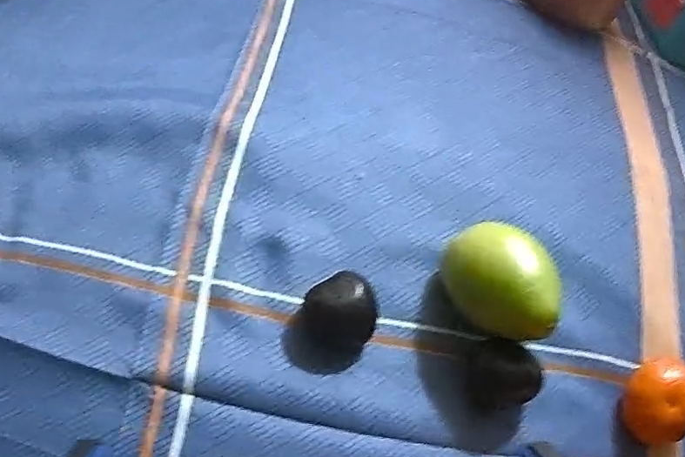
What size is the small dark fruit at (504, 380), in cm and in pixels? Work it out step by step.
Real size ≈ 2.5 cm
Edge pixels: (500, 338), (507, 408)
Size in pixels = √((507 − 500)² + (408 − 338)²) = 70 px
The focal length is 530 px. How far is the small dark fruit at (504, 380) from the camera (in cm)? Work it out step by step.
Depth = focal length × real size / size in pixels = 530 × 2.5 / 70 = 18.9 cm
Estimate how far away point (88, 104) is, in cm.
21.7
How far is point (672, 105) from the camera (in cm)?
26.8
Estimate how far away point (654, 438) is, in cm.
17.7
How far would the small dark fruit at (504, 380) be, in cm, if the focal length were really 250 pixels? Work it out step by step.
Depth = focal length × real size / size in pixels = 250 × 2.5 / 70 = 8.9 cm
